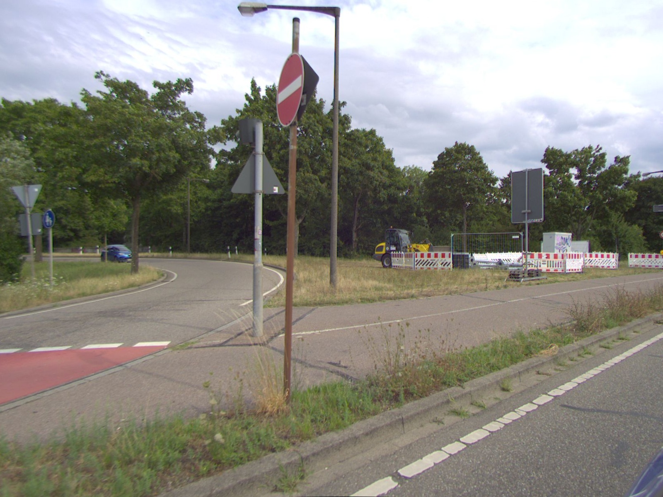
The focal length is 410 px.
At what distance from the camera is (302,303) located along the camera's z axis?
966 cm

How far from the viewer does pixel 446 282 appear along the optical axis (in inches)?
541

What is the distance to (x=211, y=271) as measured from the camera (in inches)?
957

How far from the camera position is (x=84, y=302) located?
11798 mm

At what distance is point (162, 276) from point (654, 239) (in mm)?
66870

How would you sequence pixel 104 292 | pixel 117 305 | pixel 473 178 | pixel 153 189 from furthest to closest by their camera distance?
pixel 473 178
pixel 153 189
pixel 104 292
pixel 117 305

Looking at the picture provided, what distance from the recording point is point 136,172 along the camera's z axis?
65.5ft

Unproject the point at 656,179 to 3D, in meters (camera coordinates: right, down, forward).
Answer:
(48.02, -9.79, 58.94)

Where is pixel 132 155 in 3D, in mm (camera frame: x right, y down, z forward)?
(-8701, -3933, 18293)

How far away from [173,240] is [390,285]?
166ft

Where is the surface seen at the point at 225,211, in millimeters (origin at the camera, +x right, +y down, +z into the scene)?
(-14032, -4717, 54879)

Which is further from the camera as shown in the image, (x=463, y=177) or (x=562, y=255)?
(x=463, y=177)

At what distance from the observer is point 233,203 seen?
51.3 metres

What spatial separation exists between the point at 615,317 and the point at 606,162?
40.1 m

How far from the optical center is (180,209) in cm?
5160

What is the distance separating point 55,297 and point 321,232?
36.5 m

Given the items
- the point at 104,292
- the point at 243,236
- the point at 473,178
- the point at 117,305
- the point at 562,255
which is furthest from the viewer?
the point at 243,236

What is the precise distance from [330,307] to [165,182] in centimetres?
1596

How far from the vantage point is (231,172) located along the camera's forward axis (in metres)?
34.2

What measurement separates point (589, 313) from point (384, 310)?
4140mm

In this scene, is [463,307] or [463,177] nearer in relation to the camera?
[463,307]

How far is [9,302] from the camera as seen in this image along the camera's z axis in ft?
34.6

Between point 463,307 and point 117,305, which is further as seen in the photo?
point 117,305
